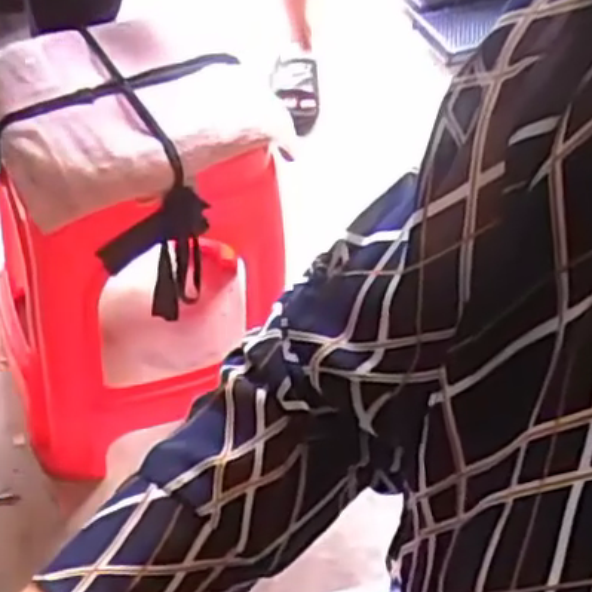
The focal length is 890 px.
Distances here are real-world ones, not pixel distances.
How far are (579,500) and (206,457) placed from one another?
0.159 metres

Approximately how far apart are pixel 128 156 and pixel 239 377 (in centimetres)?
63.2

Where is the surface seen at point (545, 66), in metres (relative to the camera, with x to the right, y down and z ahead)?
(0.074, -0.068, 0.278)

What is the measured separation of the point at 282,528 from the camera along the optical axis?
1.267 ft

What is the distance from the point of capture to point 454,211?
1.017 ft

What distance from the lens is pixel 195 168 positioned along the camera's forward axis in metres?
0.982

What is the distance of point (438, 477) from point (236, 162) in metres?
0.706

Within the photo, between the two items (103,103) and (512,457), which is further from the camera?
(103,103)

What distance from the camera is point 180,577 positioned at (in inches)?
14.29

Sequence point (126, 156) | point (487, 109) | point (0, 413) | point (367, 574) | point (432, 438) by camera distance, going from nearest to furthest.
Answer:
1. point (487, 109)
2. point (432, 438)
3. point (367, 574)
4. point (126, 156)
5. point (0, 413)

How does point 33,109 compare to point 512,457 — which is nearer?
point 512,457

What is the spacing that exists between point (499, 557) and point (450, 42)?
195.5cm

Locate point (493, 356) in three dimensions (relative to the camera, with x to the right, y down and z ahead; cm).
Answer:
(6.8, 2.1, 31.4)

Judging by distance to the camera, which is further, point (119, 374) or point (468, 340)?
point (119, 374)

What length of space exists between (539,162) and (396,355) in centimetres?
10.2

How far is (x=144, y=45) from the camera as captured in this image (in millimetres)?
1168

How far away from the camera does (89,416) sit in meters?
1.217

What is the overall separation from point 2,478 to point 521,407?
104.4 cm

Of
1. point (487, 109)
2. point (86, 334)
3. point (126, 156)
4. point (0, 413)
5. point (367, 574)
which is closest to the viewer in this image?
point (487, 109)

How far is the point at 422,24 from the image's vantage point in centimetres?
212.3

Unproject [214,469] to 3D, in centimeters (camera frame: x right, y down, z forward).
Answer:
(-3.5, 7.4, 37.3)

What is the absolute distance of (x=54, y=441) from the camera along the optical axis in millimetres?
1246

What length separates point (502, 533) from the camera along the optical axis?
1.017ft
